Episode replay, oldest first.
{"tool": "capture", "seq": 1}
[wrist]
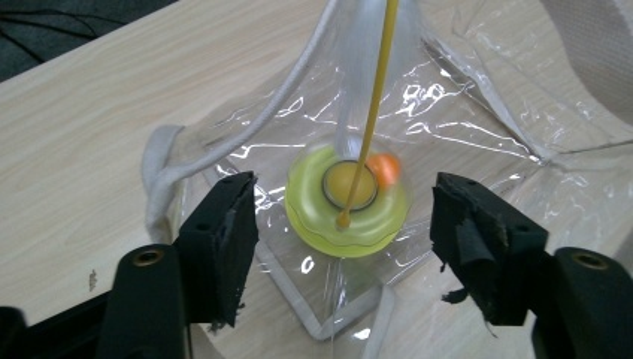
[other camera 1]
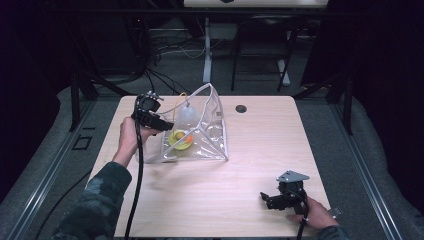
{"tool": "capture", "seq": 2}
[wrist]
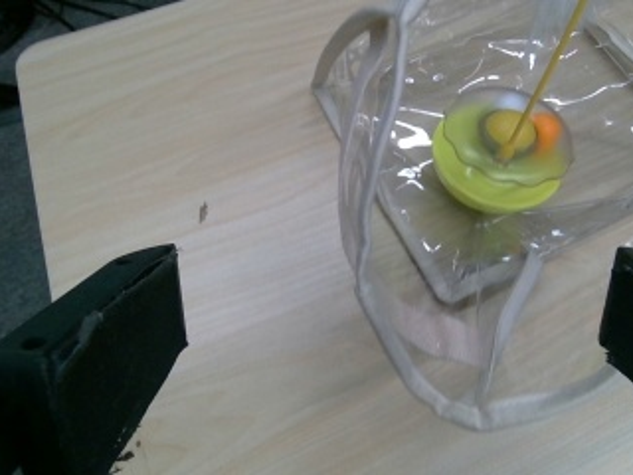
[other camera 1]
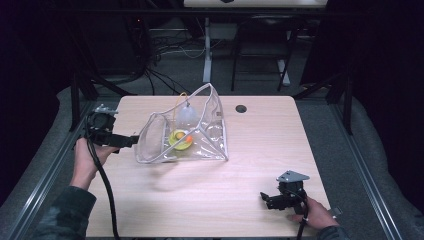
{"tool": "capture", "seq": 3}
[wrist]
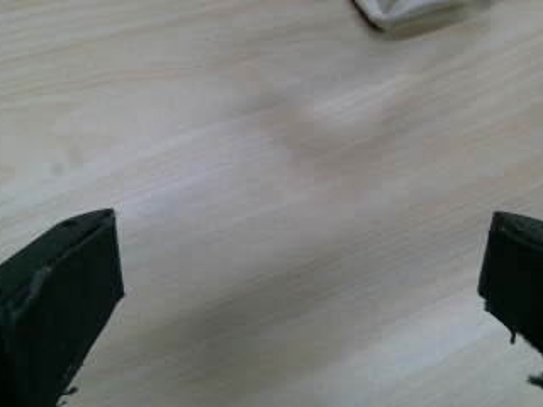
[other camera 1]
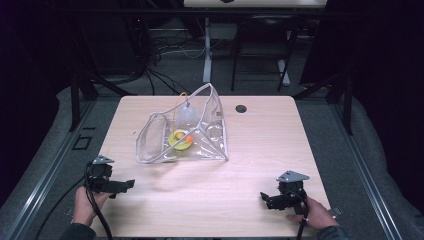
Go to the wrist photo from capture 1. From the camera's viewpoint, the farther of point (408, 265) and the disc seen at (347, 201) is point (408, 265).
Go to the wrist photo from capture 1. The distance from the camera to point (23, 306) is 24.7 cm.
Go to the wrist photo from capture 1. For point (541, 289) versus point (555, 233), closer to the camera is point (541, 289).
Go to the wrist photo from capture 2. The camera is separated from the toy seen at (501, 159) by 25.2 cm.
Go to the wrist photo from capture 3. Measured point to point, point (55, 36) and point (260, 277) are 14.5 cm apart.
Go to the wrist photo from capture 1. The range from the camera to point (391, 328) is 24.1 cm.
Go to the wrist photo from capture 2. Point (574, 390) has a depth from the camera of 15.1 cm.
